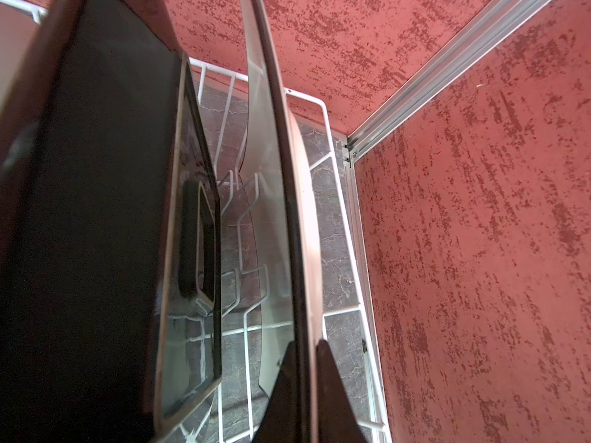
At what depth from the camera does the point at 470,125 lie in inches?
12.61

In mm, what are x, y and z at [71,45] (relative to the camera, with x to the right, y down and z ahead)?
(-64, -48, 72)

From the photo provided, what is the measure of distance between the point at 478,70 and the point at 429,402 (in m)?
0.41

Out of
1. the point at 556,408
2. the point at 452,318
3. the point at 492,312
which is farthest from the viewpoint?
the point at 452,318

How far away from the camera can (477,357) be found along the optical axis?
0.28 meters

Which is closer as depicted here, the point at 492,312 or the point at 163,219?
the point at 163,219

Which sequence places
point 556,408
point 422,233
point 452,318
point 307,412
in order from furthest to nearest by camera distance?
1. point 422,233
2. point 452,318
3. point 556,408
4. point 307,412

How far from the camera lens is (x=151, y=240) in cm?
8.3

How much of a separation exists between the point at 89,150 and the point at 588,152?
0.37 meters

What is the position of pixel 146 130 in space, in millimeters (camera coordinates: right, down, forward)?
(-54, -31, 91)

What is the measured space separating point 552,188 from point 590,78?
0.333ft

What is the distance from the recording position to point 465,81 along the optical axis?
0.33m

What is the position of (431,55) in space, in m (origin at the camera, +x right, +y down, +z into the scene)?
(0.197, -0.225, 0.347)

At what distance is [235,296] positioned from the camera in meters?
0.27

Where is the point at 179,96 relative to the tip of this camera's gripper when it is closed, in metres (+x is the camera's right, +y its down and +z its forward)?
(-0.054, -0.101, 0.017)

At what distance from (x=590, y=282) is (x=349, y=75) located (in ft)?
1.15

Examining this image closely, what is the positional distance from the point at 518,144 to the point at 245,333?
35.8cm

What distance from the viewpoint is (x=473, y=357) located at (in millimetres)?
284

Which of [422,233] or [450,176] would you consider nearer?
[450,176]

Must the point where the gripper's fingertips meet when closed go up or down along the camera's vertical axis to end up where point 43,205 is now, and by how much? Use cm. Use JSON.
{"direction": "up", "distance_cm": 5.2}

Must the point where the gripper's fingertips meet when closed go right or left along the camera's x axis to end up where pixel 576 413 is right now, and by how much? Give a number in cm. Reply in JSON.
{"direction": "right", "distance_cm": 24.0}

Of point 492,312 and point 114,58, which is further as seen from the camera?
point 492,312

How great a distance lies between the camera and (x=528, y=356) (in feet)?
0.79

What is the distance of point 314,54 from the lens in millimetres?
341

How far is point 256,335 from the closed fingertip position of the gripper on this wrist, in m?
0.19

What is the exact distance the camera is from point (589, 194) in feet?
0.71

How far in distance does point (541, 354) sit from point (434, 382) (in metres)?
0.13
